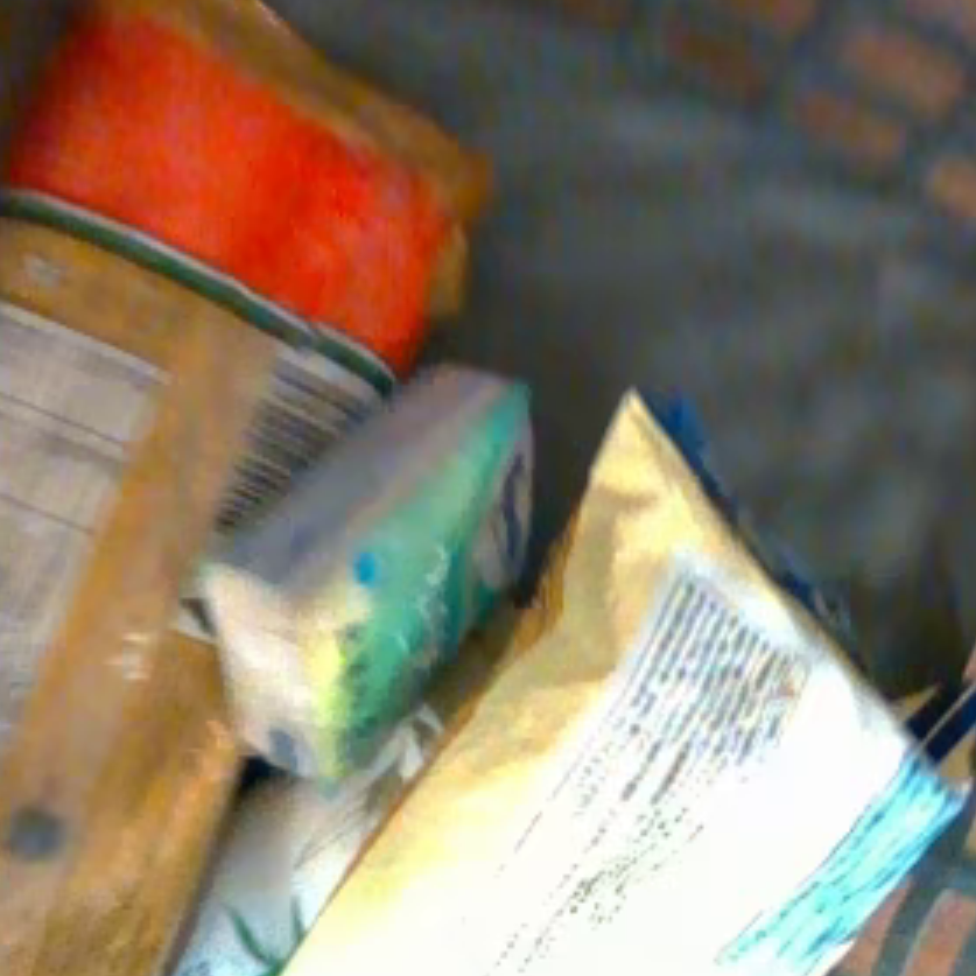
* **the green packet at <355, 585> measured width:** 4.1 cm
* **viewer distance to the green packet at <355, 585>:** 18.3 cm
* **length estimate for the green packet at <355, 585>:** 8.2 cm
